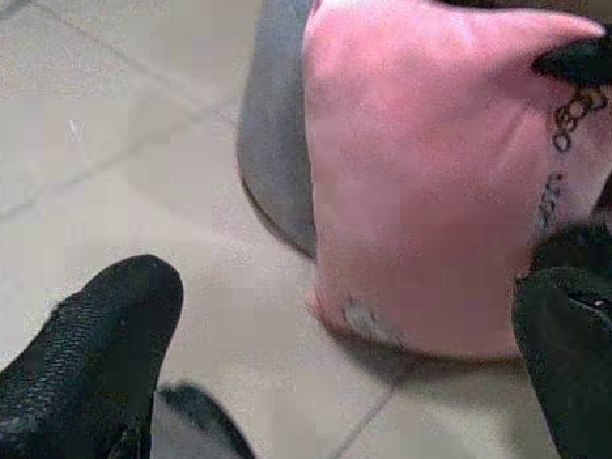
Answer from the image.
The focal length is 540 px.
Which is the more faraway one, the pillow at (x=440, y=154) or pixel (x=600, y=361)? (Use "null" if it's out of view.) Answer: The pillow at (x=440, y=154)
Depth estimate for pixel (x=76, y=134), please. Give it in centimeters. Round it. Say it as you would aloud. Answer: Ninety-two centimetres
